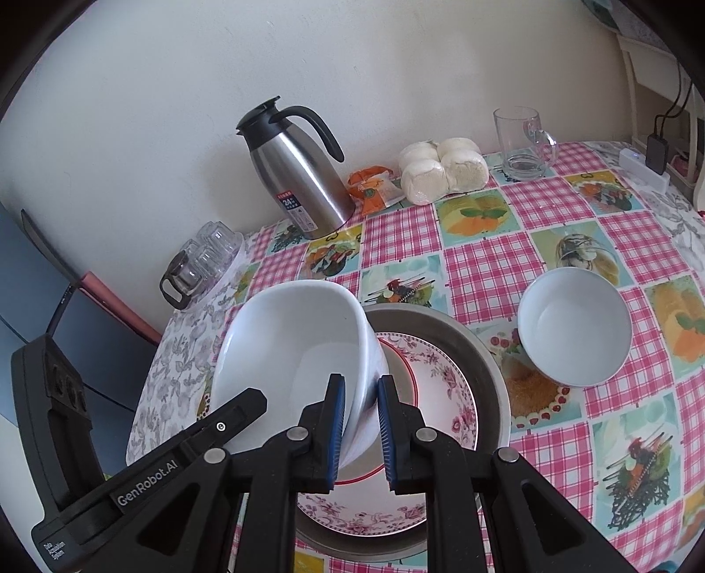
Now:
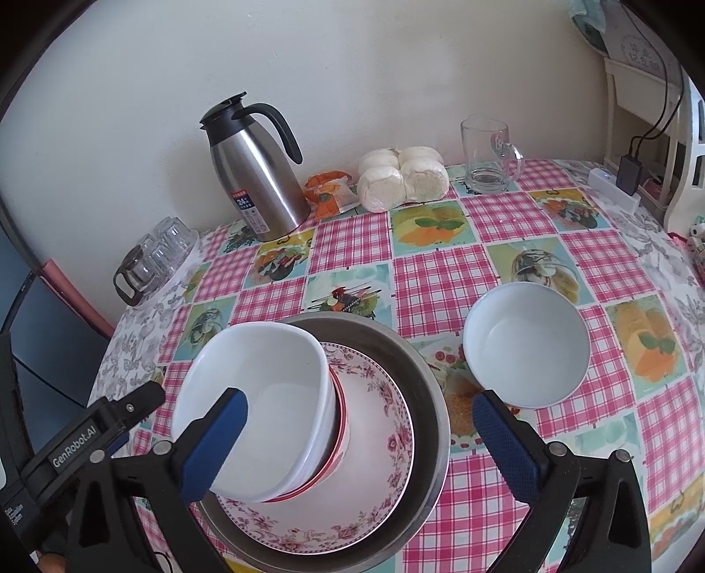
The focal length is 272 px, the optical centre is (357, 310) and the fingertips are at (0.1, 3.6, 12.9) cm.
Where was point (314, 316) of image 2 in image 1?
[372, 308]
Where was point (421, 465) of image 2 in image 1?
[484, 443]
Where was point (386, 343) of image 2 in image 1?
[446, 330]
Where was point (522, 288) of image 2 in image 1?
[567, 273]
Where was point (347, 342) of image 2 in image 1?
[409, 331]
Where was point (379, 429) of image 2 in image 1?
[444, 412]
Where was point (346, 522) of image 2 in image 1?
[412, 503]
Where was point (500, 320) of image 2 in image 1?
[549, 304]
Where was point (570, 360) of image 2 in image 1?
[614, 341]
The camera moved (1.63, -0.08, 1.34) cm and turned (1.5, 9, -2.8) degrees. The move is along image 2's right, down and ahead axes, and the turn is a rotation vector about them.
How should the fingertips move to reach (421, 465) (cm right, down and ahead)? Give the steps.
Match in image 1: (484, 443)
Lens distortion: too large to triangulate
Depth by eye ≈ 15.3 cm
Right of the camera ≈ 4.2 cm
Down from the camera ≈ 10.1 cm
From the fingertips = (right, down, depth) - fingertips = (4.2, 10.1, 15.3) - (0.1, 3.6, 12.9) = (4.1, 6.5, 2.4) cm
Between the fingers? no
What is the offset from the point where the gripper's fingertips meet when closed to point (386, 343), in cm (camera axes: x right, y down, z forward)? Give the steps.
Match in image 1: (446, 330)
Lens distortion: too large to triangulate
Depth by eye ≈ 21.7 cm
Right of the camera = (x - centre x) × depth / focal length = (386 - 357) × 21.7 / 272 = 2.3 cm
Down from the camera = (y - centre y) × depth / focal length = (343 - 310) × 21.7 / 272 = 2.6 cm
From the fingertips = (right, down, depth) - fingertips = (2.3, 2.6, 21.7) - (0.1, 3.6, 12.9) = (2.2, -1.0, 8.8) cm
Between the fingers? no
